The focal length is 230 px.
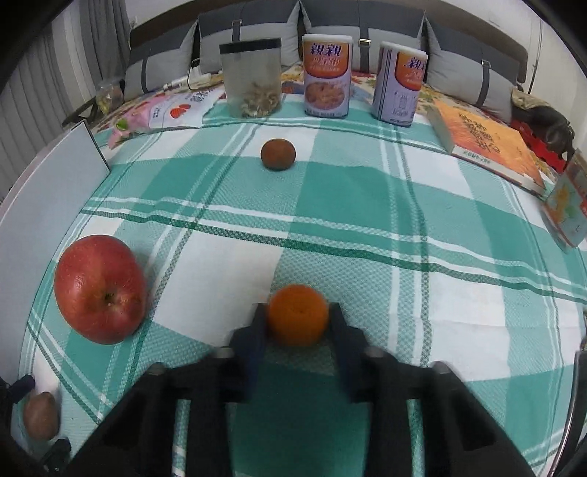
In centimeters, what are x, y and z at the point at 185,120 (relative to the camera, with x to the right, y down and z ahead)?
(-17.0, -20.0, 26.9)

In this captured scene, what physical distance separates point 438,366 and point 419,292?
0.227ft

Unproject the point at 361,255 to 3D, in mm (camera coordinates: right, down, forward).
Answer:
(43, 2, 145)

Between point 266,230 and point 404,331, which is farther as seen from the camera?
point 266,230

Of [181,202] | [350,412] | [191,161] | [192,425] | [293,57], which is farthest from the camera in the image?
[293,57]

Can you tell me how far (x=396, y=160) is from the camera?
20.5cm

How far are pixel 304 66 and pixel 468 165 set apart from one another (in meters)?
0.241

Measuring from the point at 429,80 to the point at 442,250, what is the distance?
3.591 feet

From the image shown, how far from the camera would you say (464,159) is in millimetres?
212

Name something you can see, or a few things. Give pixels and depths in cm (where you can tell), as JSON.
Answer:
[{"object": "tabletop", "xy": [367, 228], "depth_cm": 15.8}, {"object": "big red apple", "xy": [99, 288]}, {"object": "small brown fruit", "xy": [277, 154], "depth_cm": 18.3}, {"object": "clear jar", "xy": [253, 76]}]

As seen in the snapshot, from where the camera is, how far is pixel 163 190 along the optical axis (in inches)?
7.64

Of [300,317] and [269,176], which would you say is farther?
[269,176]

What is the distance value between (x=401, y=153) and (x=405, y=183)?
0.188 feet

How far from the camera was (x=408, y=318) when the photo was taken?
12.0 centimetres

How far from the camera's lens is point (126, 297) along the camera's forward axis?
102mm

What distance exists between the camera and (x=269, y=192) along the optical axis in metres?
0.181

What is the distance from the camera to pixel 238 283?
0.137 m

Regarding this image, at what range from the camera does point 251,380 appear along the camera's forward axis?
0.234 feet
